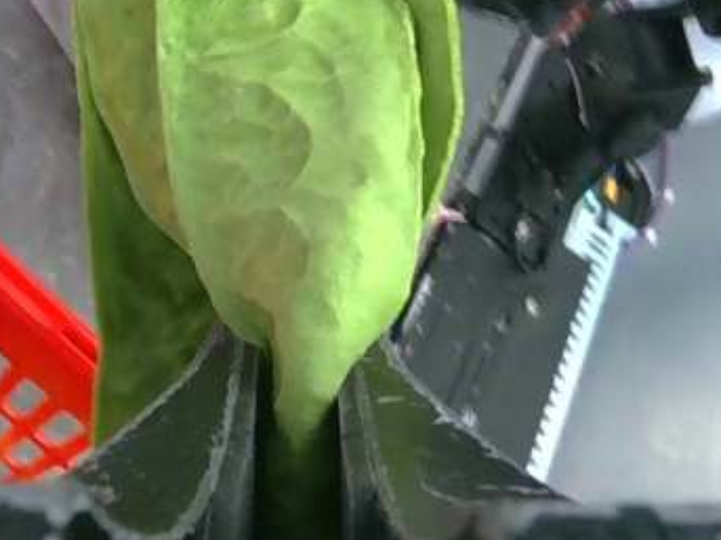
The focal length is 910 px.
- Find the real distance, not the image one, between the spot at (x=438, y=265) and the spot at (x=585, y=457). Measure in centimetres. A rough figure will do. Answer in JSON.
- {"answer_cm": 16}
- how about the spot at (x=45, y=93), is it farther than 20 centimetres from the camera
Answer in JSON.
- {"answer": true}
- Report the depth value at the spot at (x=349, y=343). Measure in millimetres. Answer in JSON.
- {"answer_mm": 109}
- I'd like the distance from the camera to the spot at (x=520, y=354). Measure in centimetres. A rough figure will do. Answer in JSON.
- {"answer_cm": 62}
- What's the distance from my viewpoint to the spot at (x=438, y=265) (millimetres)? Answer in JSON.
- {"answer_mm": 620}
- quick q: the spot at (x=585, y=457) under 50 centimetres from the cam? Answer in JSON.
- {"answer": false}
